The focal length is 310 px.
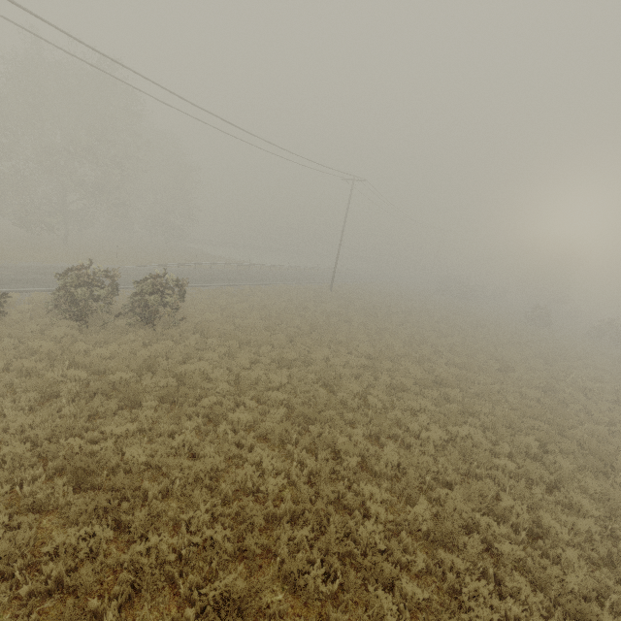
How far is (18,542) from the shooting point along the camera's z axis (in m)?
4.72

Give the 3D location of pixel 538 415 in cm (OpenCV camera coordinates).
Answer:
(935, 433, 1277)

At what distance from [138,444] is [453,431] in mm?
9258

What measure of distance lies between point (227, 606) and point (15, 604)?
8.90 ft

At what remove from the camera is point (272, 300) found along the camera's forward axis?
945 inches

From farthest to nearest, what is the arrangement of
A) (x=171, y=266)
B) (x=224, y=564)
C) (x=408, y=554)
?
(x=171, y=266) → (x=408, y=554) → (x=224, y=564)

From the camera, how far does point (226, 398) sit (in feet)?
33.1

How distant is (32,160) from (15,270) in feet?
49.0

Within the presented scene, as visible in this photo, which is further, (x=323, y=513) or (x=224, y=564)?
(x=323, y=513)

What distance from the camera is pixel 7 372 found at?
980 centimetres

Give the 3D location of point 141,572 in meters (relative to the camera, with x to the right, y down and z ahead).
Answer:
(-2.61, 4.05, 4.79)

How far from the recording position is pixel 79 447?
7391mm

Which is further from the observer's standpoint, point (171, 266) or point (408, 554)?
point (171, 266)

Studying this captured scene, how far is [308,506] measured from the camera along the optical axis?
6336 mm

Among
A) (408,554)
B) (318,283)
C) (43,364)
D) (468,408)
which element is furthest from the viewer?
(318,283)

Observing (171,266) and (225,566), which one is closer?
(225,566)

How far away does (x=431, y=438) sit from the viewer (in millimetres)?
9430

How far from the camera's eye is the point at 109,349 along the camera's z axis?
441 inches

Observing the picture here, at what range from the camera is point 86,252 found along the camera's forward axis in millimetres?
29391

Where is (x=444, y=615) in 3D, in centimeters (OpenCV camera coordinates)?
(203, 460, 468)
